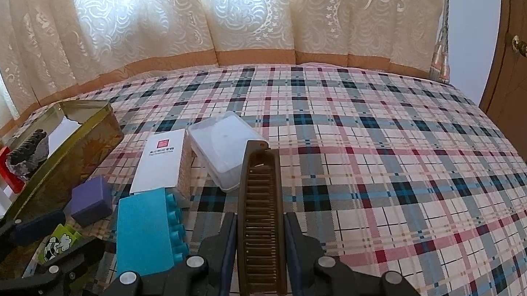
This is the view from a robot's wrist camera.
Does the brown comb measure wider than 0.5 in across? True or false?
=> true
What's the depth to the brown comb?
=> Looks like 4.9 in.
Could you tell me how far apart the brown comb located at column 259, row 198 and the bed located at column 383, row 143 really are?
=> The distance is about 6.5 in.
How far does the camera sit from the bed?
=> Roughly 8.4 in.
